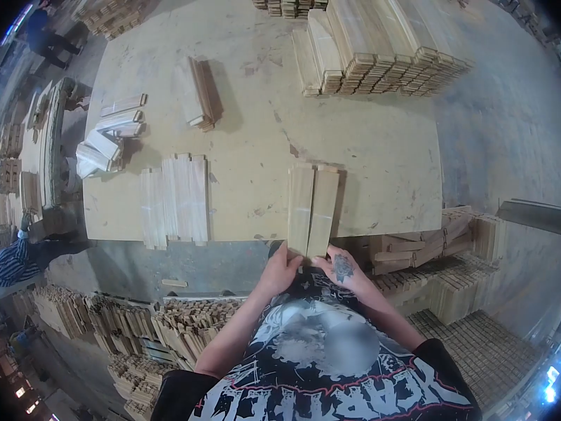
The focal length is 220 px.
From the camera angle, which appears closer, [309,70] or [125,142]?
[309,70]

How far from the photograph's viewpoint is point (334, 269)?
1.441 ft

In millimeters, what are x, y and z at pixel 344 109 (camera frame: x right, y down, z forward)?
(168, -268, 508)

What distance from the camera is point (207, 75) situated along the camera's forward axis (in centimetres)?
50.5

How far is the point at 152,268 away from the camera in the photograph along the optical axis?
1.51 m

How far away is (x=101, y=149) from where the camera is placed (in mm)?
467

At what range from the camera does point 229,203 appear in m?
0.55

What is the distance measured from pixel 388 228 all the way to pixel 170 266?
1558mm

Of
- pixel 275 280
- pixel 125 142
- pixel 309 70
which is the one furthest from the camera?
pixel 125 142

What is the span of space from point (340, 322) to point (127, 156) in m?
0.73

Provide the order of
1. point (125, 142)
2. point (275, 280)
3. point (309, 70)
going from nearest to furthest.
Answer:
point (275, 280), point (309, 70), point (125, 142)

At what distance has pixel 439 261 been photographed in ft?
3.98

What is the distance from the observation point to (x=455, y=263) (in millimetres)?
1114

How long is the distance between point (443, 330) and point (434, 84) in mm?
1390

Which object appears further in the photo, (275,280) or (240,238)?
(240,238)

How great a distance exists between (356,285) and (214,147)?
479 millimetres

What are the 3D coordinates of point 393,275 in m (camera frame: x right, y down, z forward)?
(0.718, 0.411, 1.190)

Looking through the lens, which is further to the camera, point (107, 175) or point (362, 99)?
point (107, 175)

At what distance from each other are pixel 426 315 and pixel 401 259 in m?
0.63

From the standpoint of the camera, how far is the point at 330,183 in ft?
1.61

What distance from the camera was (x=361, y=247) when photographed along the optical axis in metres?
1.32

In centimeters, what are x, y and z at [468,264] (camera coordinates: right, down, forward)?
(132.6, 37.4, 104.4)

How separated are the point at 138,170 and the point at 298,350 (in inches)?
25.03
